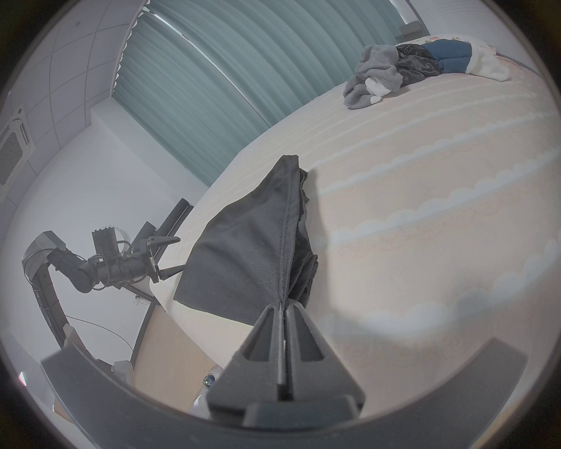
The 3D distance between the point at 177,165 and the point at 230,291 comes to 109.2in.
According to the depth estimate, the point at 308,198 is 7.8in from the camera.
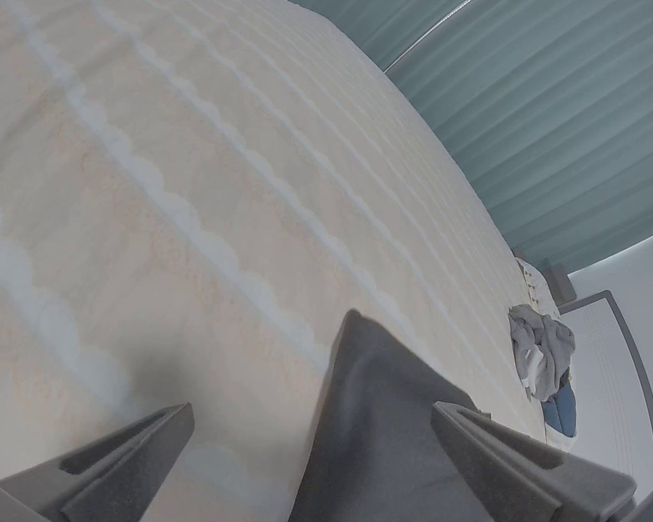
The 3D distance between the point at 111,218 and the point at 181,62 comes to 6.6in.
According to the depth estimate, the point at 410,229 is 11.9in from the camera.
